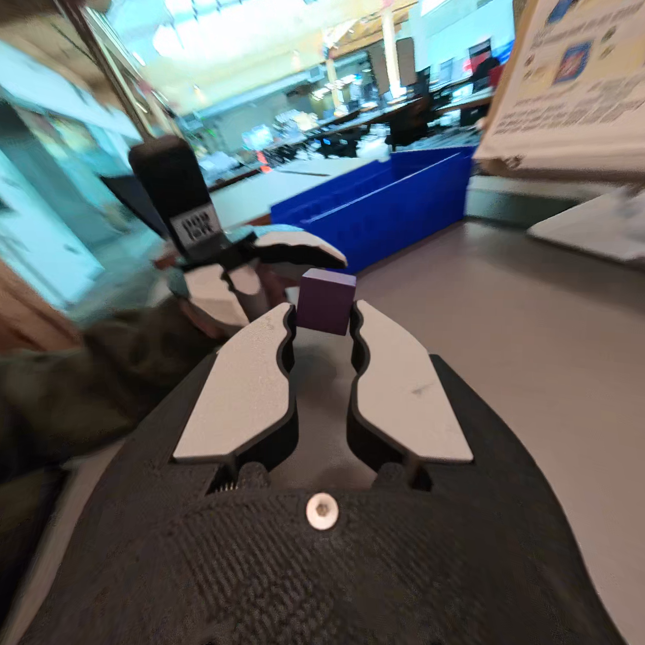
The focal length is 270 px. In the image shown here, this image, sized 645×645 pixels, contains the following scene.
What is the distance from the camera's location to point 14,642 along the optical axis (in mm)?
169

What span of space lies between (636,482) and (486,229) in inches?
13.70

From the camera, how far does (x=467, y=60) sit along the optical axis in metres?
4.288

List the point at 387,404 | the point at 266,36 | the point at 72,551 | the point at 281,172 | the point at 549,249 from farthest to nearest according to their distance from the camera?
the point at 266,36
the point at 281,172
the point at 549,249
the point at 387,404
the point at 72,551

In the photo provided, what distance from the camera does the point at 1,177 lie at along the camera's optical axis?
351.4cm

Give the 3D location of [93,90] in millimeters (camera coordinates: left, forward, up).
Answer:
(4097, 4836, 4139)

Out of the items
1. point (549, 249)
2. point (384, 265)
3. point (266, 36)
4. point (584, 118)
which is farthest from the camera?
point (266, 36)

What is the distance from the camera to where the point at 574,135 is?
9.19 inches

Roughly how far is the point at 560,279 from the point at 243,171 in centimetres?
310.3

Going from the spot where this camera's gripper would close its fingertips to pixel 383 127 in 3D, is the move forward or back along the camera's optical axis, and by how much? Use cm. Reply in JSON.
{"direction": "forward", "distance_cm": 352.4}

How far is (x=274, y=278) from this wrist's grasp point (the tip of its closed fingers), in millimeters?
125

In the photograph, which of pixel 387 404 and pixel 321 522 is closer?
pixel 321 522

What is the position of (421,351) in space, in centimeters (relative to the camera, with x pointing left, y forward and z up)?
(-3.5, 9.5, -1.0)

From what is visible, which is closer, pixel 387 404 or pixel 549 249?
pixel 387 404

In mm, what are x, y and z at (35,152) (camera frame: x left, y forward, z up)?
(4113, 3873, 2431)

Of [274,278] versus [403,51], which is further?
[403,51]

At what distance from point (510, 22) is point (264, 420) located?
6.469m

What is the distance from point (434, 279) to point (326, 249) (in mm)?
218

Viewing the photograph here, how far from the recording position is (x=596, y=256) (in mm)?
286

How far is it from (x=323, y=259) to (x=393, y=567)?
0.160 metres

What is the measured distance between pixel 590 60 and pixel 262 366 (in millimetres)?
365

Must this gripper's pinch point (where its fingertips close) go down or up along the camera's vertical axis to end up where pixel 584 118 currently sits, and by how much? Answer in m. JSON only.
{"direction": "up", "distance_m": 0.164}

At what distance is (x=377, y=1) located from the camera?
4.610 metres

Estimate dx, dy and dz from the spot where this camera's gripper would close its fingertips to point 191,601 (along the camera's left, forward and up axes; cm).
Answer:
(2.0, -10.5, -4.9)

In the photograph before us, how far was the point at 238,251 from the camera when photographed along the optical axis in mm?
228

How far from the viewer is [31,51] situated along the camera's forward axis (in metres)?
3.905

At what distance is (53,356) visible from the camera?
298 mm
